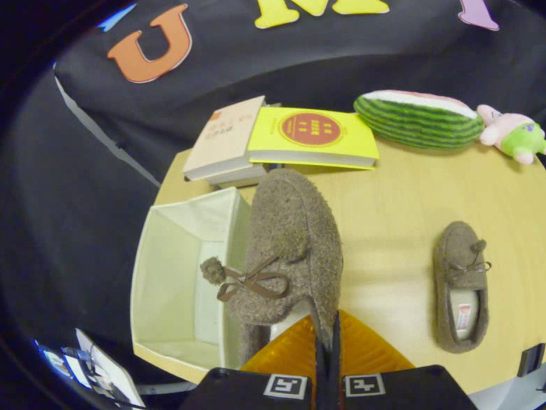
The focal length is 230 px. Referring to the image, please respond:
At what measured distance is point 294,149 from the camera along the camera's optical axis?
17.60 inches

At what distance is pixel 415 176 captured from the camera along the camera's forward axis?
0.414 metres

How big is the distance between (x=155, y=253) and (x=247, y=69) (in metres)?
0.613

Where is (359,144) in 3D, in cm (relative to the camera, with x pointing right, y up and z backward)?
(17.9, 15.4, -45.9)

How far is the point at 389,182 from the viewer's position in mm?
430

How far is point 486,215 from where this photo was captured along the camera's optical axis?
0.297 meters

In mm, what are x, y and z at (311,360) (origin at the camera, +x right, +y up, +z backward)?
(13, -78, -78)

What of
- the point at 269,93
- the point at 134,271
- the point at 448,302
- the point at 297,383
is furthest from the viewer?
the point at 269,93

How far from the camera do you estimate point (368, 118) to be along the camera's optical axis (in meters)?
0.474

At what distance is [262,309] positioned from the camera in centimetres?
12.7

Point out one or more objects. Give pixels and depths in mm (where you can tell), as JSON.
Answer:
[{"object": "brown fuzzy slipper", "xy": [287, 254]}, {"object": "plush watermelon slice", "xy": [418, 119], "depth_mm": 366}, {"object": "open white fabric storage box", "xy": [179, 282], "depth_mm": 426}, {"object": "yellow book", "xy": [313, 137], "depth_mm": 470}, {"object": "pale book", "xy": [224, 138], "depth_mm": 524}, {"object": "wooden table", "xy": [522, 261], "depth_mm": 211}]

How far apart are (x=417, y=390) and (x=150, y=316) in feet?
1.386

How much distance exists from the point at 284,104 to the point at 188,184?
41.0 centimetres

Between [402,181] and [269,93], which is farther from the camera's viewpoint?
[269,93]

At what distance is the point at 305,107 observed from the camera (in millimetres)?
680

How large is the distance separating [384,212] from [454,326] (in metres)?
0.267

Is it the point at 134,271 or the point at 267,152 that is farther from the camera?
the point at 267,152

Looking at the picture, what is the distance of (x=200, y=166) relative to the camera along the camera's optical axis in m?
0.493
